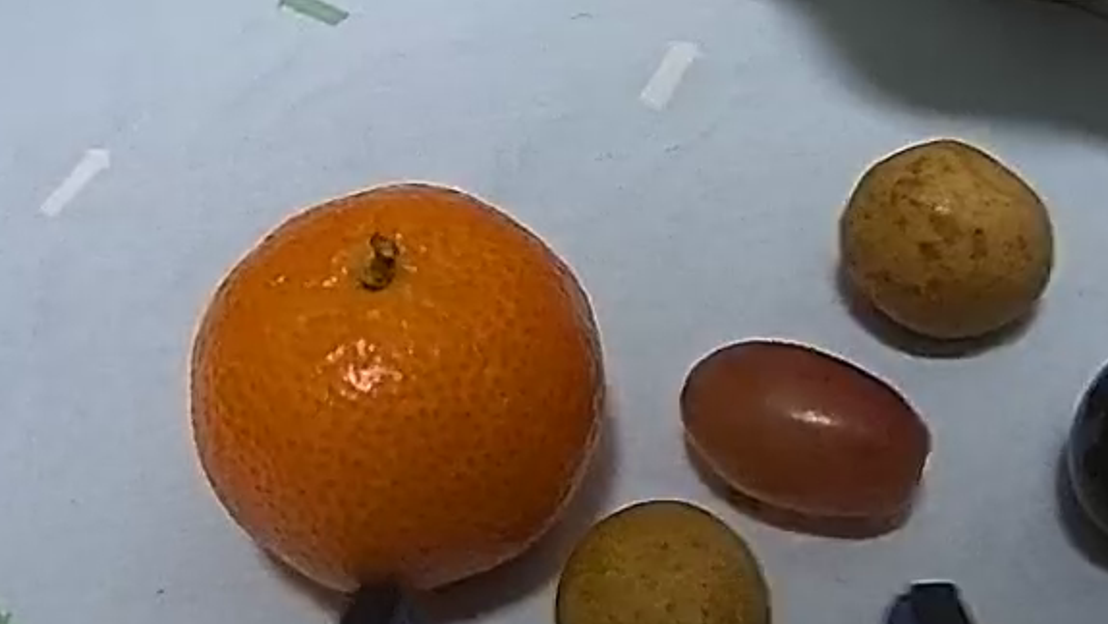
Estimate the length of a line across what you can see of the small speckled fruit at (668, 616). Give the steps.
True size ≈ 2.1 cm
Edge pixels: (556, 616), (769, 616)
Size in pixels = 769 - 556 = 213 px
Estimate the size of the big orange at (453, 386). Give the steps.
True size ≈ 4.3 cm
Edge pixels: (190, 386), (601, 386)
Size in pixels = 601 - 190 = 411 px
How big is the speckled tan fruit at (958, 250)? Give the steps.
True size ≈ 2.7 cm
Edge pixels: (857, 183), (1035, 302)
Size in pixels = sqrt((1035 - 857)^2 + (302 - 183)^2) = 214 px
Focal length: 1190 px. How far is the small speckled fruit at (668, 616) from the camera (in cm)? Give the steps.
Depth = focal length * true size / size in pixels = 1190 * 2.1 / 213 = 11.7 cm
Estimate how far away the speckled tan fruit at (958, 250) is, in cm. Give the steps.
Depth = focal length * true size / size in pixels = 1190 * 2.7 / 214 = 15.0 cm
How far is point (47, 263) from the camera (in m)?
0.162
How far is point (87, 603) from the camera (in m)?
0.128
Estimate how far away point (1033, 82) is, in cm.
18.5
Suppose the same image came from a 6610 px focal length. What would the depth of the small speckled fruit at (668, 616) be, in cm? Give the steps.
Depth = focal length * true size / size in pixels = 6610 * 2.1 / 213 = 65.2 cm
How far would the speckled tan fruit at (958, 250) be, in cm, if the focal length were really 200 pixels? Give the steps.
Depth = focal length * true size / size in pixels = 200 * 2.7 / 214 = 2.5 cm
